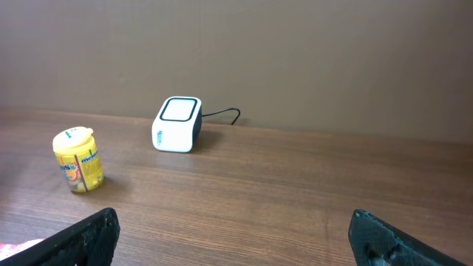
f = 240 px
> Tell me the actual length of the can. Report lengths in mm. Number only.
104
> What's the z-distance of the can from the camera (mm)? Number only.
363
